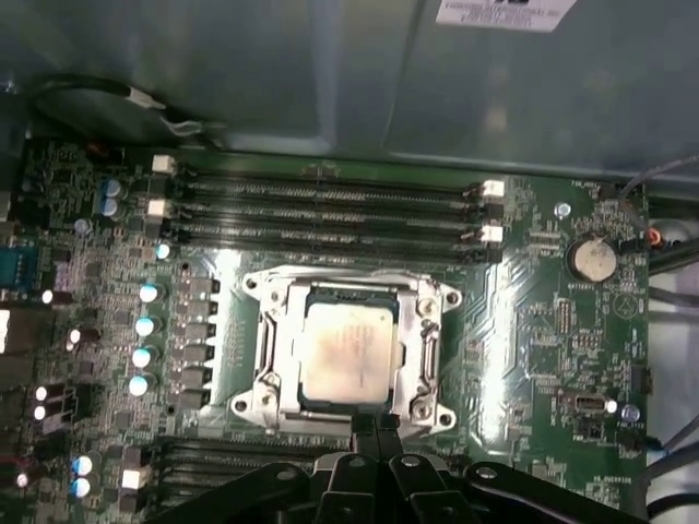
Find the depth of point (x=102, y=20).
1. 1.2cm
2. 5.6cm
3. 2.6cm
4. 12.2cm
4. 12.2cm

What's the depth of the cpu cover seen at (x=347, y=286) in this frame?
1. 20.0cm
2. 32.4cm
1. 20.0cm

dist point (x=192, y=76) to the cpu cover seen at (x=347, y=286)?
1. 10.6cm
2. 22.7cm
1. 10.6cm

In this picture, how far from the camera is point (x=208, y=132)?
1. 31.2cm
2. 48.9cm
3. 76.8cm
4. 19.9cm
4. 19.9cm

